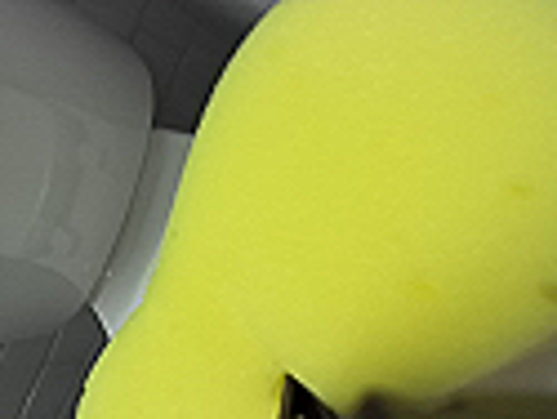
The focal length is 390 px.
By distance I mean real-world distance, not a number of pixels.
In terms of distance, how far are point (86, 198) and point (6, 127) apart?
0.09 meters

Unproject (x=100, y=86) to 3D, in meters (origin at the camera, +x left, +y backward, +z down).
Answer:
(0.159, -0.337, -0.109)

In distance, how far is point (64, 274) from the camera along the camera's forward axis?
1.220 ft

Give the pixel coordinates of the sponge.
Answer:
(389, 225)

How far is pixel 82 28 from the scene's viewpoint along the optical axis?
13.11 inches

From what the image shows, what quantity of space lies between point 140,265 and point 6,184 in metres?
0.14

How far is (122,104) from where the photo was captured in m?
0.35

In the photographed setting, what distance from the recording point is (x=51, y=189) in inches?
13.02

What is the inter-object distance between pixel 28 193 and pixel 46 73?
0.10 meters

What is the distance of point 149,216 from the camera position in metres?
0.38

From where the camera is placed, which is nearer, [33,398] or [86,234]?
[86,234]

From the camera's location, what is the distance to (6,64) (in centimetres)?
28.5

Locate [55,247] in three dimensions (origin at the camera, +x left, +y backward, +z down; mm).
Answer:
(211, -355, 36)

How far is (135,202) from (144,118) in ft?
0.28

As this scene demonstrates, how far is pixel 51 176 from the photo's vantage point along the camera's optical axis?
0.33 metres

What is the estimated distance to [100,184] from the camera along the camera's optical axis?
1.166 feet

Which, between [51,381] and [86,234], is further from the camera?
[51,381]

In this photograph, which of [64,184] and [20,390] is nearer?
[64,184]
